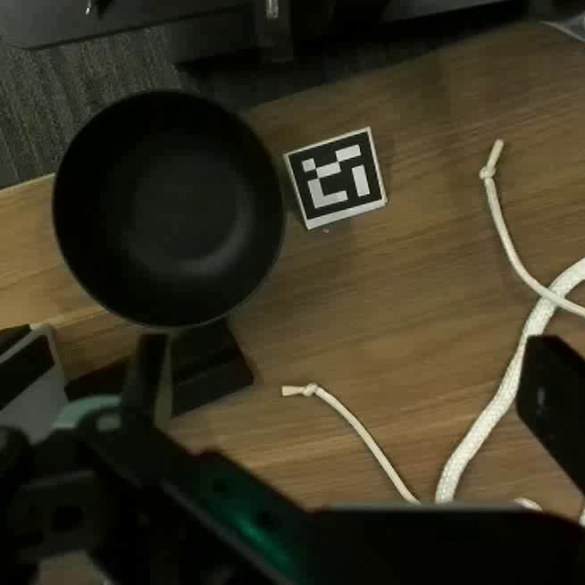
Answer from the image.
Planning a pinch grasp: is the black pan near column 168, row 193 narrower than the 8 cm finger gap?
No.
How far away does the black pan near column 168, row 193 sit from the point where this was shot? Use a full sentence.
From where the picture was taken, the black pan near column 168, row 193 is about 53.1 cm away.
